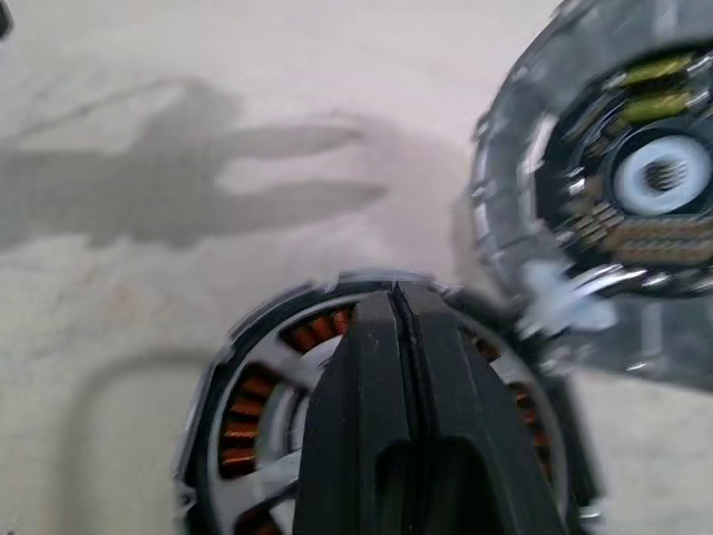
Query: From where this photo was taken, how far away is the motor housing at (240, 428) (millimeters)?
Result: 110 millimeters
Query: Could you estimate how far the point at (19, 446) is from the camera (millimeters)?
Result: 124 millimeters
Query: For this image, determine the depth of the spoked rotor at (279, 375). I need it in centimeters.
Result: 11.6 centimeters
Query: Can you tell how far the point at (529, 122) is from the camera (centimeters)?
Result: 11.3 centimeters
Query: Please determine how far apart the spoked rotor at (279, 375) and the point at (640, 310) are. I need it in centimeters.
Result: 8.9 centimeters
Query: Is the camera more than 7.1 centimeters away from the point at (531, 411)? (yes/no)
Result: yes
